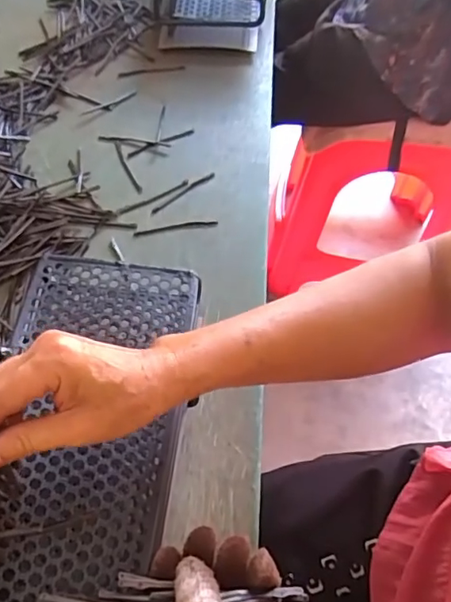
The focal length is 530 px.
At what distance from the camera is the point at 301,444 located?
3.657 ft

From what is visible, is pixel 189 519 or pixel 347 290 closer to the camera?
pixel 347 290

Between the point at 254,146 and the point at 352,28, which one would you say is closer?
the point at 254,146

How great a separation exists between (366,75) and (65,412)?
81.1 centimetres

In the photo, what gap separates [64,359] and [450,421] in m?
1.09

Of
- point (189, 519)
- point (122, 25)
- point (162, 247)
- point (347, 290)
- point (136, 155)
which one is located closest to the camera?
point (347, 290)

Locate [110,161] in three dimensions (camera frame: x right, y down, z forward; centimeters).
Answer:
(-14.8, -17.2, 67.0)

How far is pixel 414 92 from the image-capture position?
0.92 meters

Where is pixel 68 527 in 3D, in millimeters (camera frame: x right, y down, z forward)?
(-106, 152, 336)

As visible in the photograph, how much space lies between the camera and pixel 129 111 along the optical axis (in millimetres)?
733

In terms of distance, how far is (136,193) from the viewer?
64.2 centimetres

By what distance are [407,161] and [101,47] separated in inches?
22.37

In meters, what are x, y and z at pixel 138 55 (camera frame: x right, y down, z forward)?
(-0.135, -0.361, 0.809)

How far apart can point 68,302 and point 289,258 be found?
0.89 metres

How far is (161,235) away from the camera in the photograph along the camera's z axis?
0.60 m

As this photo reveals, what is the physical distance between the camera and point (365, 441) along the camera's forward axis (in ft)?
3.72

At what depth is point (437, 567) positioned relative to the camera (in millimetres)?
369

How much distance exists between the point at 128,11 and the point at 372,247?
908mm

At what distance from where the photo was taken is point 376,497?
457 mm

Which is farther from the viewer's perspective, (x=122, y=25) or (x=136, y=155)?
(x=122, y=25)

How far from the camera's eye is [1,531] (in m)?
0.33

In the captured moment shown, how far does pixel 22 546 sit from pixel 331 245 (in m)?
1.28

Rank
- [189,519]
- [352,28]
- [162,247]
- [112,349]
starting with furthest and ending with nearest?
[352,28] > [162,247] > [189,519] > [112,349]
